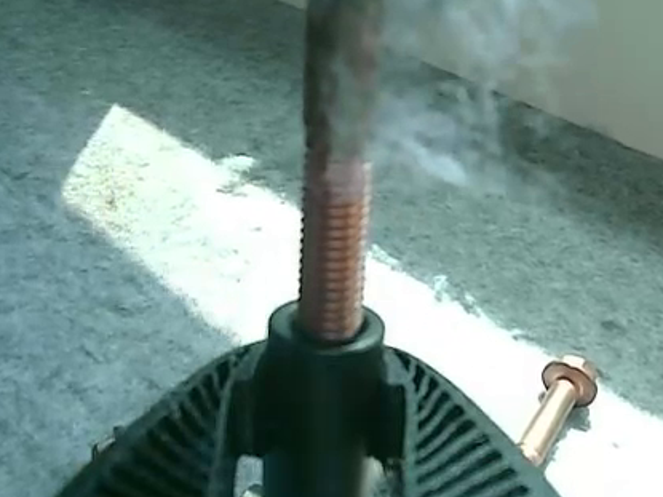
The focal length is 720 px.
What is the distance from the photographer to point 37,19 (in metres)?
0.483

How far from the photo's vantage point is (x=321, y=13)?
0.091m

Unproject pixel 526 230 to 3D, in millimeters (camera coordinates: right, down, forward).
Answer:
(96, -9, 350)

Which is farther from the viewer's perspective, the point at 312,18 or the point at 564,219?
the point at 564,219

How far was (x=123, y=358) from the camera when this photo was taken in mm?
258

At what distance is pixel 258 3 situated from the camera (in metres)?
0.560

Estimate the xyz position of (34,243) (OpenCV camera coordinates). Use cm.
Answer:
(-12.1, -0.2, 30.1)

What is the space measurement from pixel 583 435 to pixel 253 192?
185 millimetres

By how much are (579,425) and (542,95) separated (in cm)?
26.9

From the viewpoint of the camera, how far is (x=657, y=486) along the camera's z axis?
0.781 feet

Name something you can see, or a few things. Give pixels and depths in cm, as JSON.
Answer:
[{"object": "black sleeve", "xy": [318, 433], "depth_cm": 11.1}]

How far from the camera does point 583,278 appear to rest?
1.065 ft

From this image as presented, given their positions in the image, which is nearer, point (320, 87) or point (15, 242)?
point (320, 87)

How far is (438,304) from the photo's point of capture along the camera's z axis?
29.9 centimetres

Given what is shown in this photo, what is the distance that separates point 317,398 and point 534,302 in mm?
217

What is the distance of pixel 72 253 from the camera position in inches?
11.78

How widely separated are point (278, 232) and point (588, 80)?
0.236 m

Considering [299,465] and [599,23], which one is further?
[599,23]
